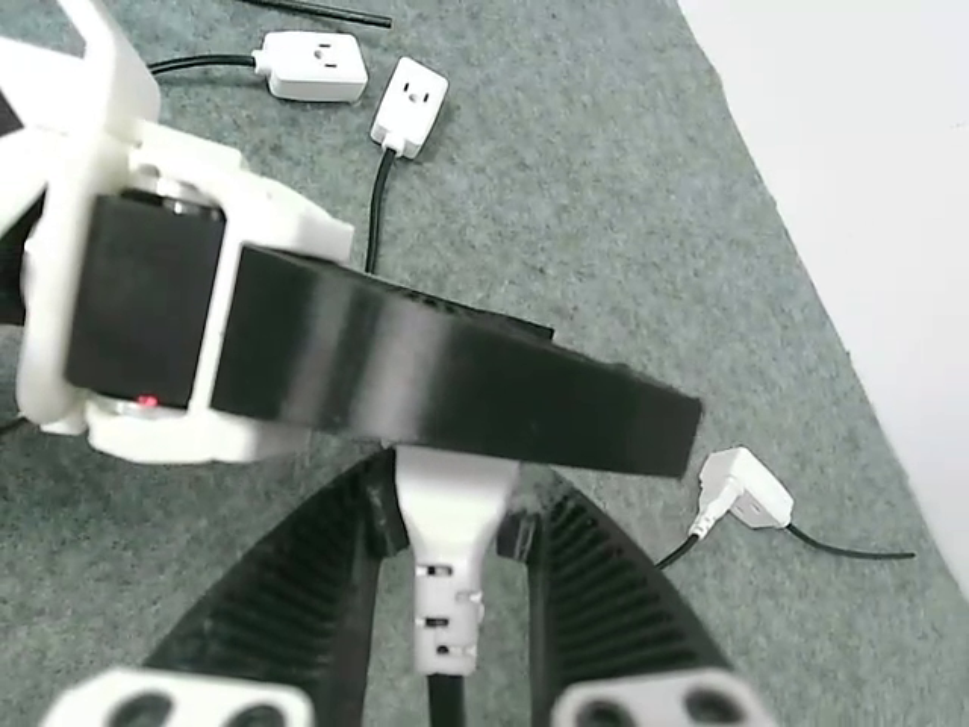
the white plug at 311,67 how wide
Roughly 3 cm.
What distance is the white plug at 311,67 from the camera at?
Roughly 35 cm.
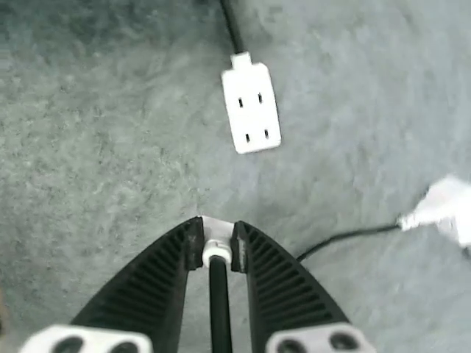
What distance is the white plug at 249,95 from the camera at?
Roughly 20 cm.
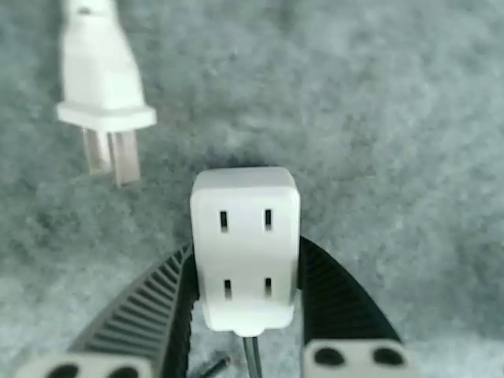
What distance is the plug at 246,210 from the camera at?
Roughly 10 cm.
